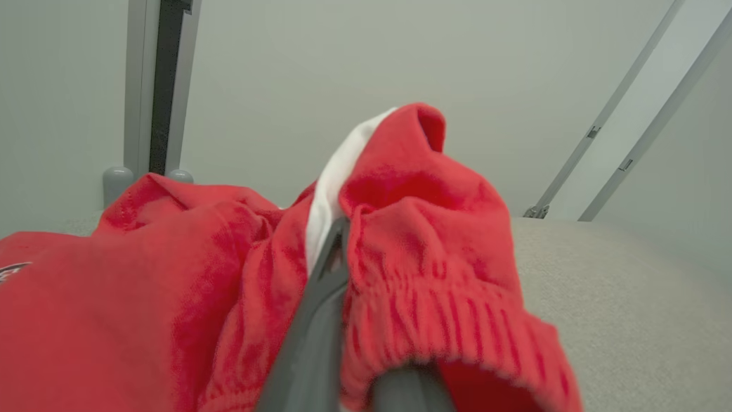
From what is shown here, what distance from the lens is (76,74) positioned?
0.398 m

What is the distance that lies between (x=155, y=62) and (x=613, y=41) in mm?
984

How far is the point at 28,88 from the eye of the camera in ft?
1.248

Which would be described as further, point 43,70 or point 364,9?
point 364,9

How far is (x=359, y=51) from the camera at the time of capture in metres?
0.554

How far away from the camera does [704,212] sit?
0.761m

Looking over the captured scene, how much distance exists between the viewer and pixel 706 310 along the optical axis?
453mm

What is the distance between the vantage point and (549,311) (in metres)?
0.314

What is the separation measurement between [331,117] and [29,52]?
400 mm

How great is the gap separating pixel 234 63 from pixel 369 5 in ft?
0.717

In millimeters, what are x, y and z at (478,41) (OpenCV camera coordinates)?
(210, -308, 652)

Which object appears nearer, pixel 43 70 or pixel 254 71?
pixel 43 70

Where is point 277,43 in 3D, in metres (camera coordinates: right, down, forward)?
(-0.128, -0.233, 0.490)

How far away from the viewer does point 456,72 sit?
671 mm

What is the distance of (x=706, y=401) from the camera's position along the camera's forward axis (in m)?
0.281

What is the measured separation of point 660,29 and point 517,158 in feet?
1.500

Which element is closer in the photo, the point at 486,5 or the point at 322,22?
the point at 322,22
